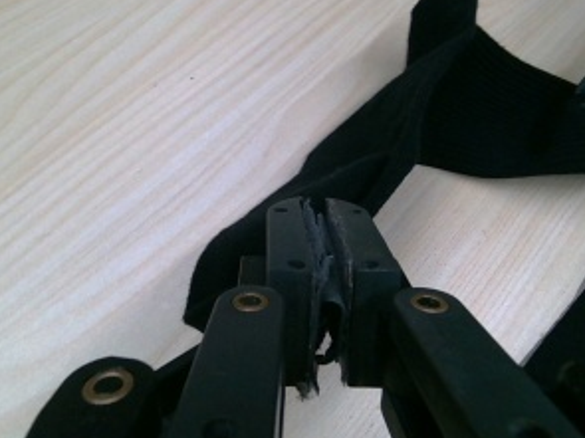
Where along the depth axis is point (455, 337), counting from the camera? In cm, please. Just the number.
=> 6.5
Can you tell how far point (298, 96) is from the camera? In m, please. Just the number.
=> 0.215
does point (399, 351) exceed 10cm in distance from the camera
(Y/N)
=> N
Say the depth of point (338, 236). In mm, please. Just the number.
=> 96
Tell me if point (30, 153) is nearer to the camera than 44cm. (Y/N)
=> Y
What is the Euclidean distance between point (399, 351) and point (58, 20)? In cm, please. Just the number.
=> 23.7
